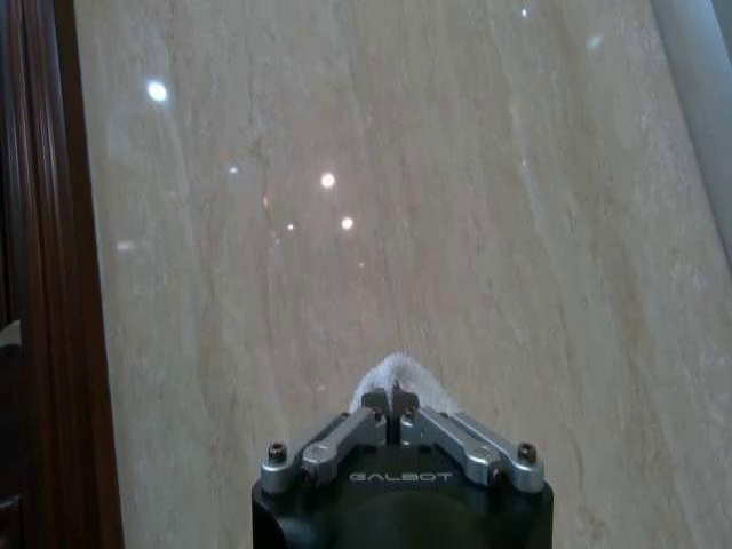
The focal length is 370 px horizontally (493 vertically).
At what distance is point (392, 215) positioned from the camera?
30.5 centimetres

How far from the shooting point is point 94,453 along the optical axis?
0.905 ft

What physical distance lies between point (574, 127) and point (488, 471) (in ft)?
0.866

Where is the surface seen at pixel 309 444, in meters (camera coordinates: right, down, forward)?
(-0.022, 0.045, 0.137)

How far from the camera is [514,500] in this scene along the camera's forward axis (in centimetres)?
11.8

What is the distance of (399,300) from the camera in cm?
29.7

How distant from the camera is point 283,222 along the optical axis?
310 mm

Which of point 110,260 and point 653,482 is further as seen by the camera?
point 110,260

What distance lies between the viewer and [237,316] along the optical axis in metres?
0.304

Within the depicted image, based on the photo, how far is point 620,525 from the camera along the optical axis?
0.881 feet

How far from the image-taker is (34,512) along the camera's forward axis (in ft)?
0.912

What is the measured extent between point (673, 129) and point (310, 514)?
35.6 centimetres

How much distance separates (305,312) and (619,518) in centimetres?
26.3

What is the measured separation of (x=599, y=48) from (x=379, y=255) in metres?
0.230

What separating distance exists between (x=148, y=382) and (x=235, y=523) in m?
0.112

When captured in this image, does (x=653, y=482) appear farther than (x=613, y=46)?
No

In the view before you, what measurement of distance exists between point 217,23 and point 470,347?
12.31 inches

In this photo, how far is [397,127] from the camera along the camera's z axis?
31.4cm

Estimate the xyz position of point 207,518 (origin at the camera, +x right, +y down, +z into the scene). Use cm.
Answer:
(-12.7, 13.9, 28.7)

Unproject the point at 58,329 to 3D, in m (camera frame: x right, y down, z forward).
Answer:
(-0.250, 0.029, 0.294)
